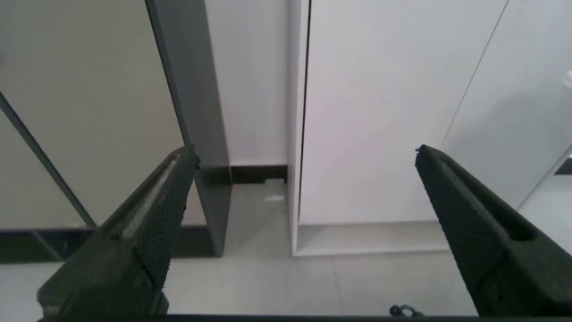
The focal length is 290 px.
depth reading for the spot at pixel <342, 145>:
18.2 inches.
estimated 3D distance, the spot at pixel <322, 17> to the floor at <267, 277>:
20.8 inches.
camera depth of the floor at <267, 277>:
25.5 inches.
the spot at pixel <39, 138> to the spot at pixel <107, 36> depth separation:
3.5 inches.
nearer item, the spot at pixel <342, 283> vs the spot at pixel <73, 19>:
The spot at pixel <73, 19>.
